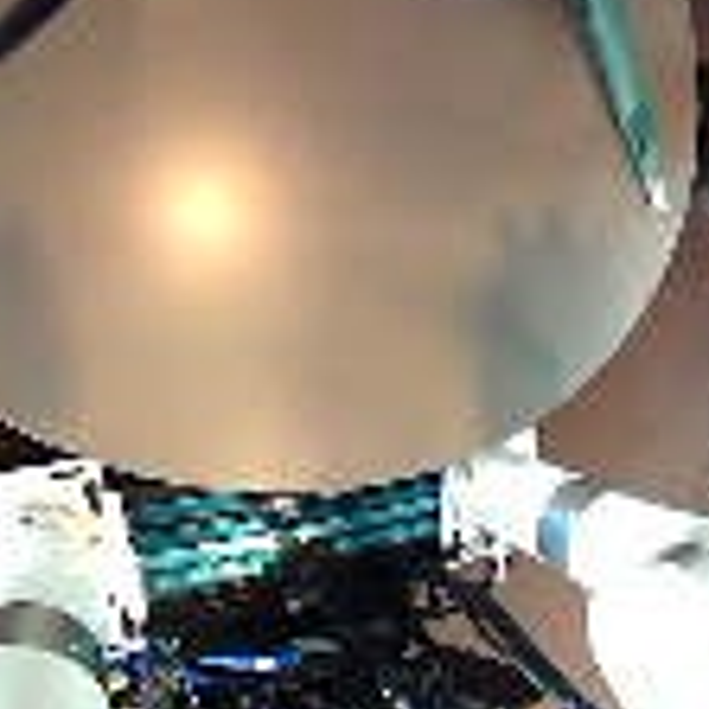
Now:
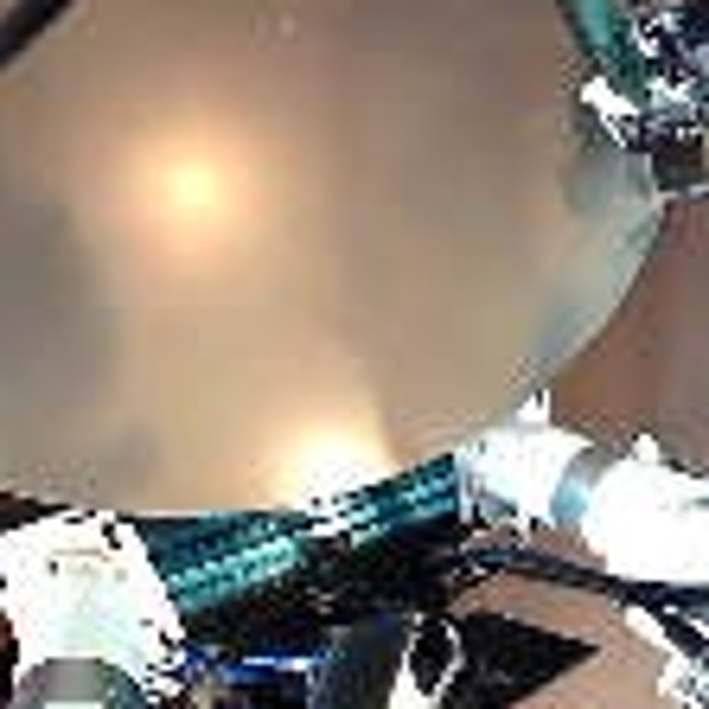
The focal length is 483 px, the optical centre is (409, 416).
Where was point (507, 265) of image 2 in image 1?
[516, 297]
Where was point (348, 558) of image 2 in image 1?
[323, 567]
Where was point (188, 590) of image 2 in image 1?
[158, 572]
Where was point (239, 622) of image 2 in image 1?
[204, 616]
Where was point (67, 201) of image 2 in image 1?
[129, 155]
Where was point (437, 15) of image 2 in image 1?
[483, 63]
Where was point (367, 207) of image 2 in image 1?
[399, 220]
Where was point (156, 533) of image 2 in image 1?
[139, 504]
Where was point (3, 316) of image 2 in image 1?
[43, 248]
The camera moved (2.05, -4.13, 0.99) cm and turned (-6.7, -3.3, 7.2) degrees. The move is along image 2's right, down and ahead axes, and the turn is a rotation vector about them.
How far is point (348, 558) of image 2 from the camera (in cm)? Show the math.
Same point in image 1: (323, 567)
Lens distortion: small
Without the rotation = (323, 567) rotated by (6.7, 3.3, -7.2) degrees = (369, 514)
Disparity in y = 514 - 558 = -44 px
Pixels from centre = 514 - 416 = 98 px
Depth = (focal length · move down - pixels from centre · move ahead) / disparity = (483 · (-4.13) - 98 · 0.99) / (-44) = (-1994.79 - 97.02) / (-44) = -2091.81 / (-44) = 47.5 cm
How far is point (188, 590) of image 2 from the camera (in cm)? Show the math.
Same point in image 1: (158, 572)
Lens distortion: too large to triangulate
Estimated depth ≈ 40.3 cm
